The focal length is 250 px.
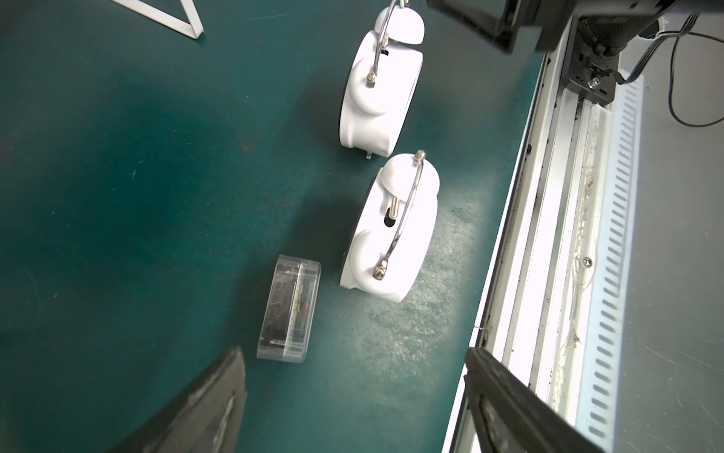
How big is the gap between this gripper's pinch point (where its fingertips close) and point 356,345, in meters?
0.127

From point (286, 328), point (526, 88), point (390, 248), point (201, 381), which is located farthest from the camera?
point (526, 88)

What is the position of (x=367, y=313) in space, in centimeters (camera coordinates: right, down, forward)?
(0.9, 7.7, 22.0)

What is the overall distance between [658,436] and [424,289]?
0.820 feet

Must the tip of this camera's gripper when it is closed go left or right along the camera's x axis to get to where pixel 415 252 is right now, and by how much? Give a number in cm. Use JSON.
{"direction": "right", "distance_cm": 3.2}

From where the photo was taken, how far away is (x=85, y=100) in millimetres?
221

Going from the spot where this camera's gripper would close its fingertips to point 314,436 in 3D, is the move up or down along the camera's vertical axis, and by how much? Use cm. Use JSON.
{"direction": "down", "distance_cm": 10.4}

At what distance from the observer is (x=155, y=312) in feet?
0.636

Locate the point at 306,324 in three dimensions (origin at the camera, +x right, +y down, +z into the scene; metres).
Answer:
(-0.032, 0.061, 0.157)

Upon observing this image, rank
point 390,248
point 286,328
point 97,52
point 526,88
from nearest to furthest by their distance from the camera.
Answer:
1. point 390,248
2. point 286,328
3. point 97,52
4. point 526,88

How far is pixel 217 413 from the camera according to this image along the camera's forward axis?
0.245ft

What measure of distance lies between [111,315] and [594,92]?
0.540 meters

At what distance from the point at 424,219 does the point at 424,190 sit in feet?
0.052

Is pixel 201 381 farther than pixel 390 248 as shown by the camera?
No

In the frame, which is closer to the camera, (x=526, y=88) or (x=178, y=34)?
(x=178, y=34)

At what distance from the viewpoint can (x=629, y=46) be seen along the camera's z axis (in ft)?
1.179

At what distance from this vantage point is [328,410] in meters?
0.198

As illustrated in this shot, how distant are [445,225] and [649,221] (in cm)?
25.3

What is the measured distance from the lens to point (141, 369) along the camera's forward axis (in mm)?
184

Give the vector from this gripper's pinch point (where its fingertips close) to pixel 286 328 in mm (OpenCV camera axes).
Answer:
(-44, 12, 59)

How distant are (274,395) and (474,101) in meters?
0.339

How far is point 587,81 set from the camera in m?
0.320

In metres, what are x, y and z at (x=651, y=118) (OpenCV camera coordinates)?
(0.391, -0.125, 0.336)

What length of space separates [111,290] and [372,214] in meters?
0.207

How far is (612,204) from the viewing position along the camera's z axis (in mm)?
288

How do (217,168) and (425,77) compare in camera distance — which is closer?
(217,168)

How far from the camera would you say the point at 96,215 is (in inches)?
7.96
